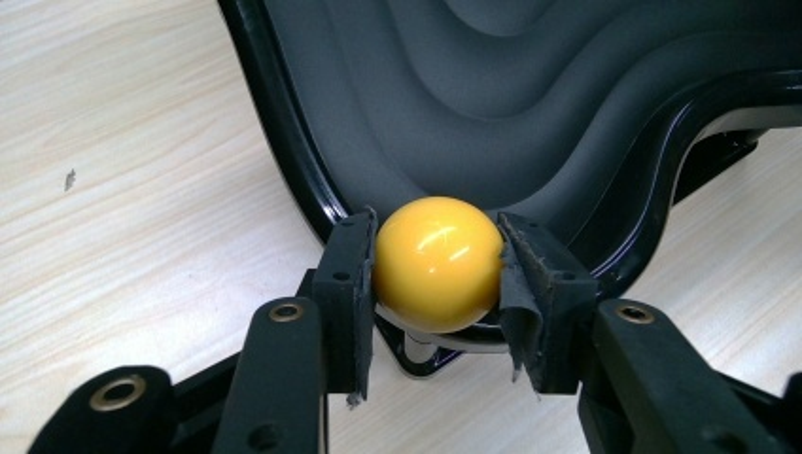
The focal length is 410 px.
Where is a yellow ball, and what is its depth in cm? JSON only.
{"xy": [437, 241], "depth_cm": 9.2}
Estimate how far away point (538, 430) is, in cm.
20.2
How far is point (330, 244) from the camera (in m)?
0.09
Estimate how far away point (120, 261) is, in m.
0.24
